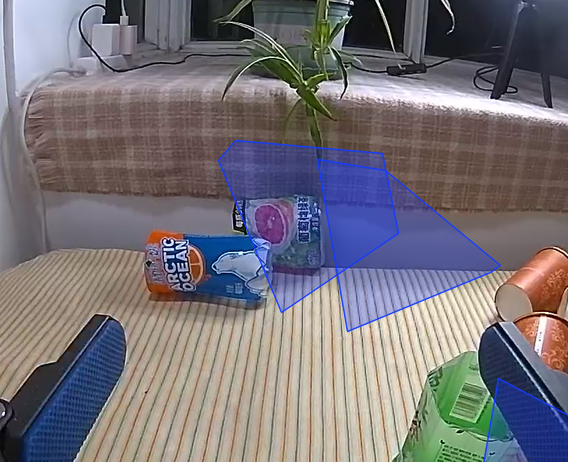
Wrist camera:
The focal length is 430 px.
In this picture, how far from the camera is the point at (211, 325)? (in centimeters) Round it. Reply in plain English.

It's about 39 centimetres away.

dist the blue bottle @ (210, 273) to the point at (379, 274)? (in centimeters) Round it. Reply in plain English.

Approximately 20 centimetres.

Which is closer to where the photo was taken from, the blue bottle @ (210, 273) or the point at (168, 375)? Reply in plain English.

The point at (168, 375), I think.

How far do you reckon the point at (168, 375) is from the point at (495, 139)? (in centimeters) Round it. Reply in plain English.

Roughly 44 centimetres.

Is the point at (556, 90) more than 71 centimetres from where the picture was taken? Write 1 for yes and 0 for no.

1

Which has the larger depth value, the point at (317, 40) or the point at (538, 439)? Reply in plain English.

The point at (317, 40), it's more distant.

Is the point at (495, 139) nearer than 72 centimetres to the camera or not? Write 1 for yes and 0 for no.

1

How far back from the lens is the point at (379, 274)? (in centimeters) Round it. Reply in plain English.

Estimated at 48 centimetres.

